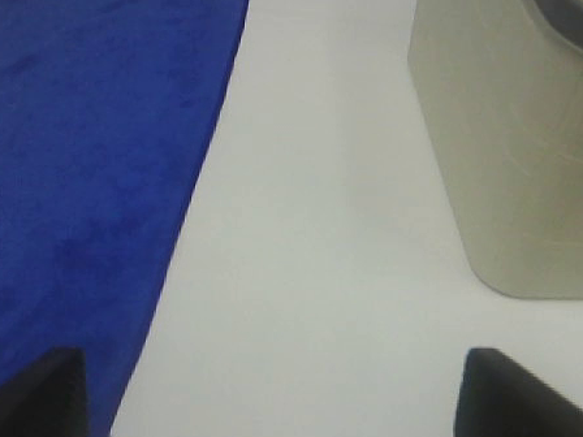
If you stretched a string from the point at (24,392) straight to the point at (440,276), how long would it be, in mm? Roughly is fine. Answer in JSON.

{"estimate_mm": 239}

If you stretched a string from the point at (376,390) straight to the point at (443,202), how long would it be, in mm? Roughly is fine. Answer in JSON.

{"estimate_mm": 116}

If you stretched a string from the point at (47,17) straight to the point at (437,177), how long would it be, in mm? Roughly is fine. Answer in JSON.

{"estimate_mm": 276}

Now determine: the point at (437,177) or the point at (376,390), which is farther from the camera? Answer in JSON.

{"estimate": "point at (437,177)"}

Need depth of the point at (47,17) from the camera. [mm] Roughly is fine. Answer in JSON.

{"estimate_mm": 432}

Of the point at (24,392) and the point at (440,276), which has the smaller depth? Answer in JSON.

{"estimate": "point at (24,392)"}

Which has the larger depth value, the point at (109,76) or the point at (443,202)? Answer in JSON.

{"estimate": "point at (109,76)"}

